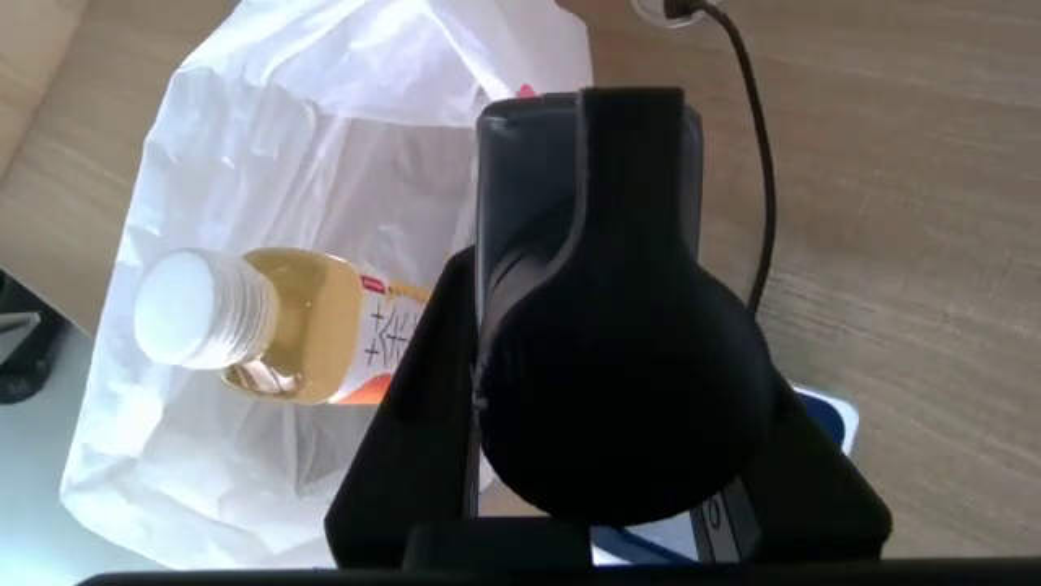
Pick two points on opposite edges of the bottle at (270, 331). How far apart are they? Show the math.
True size ≈ 5.6 cm
Edges: (249, 392), (299, 249)
Size in pixels = √((299 − 249)² + (392 − 249)²) = 151 px
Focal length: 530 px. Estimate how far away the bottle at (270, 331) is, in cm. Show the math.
Depth = focal length × true size / size in pixels = 530 × 5.6 / 151 = 19.7 cm
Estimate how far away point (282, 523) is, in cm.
28.4
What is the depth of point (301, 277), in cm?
19.8
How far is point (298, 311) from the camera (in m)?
0.19
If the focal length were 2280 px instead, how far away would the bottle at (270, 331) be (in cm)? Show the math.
Depth = focal length × true size / size in pixels = 2280 × 5.6 / 151 = 84.6 cm
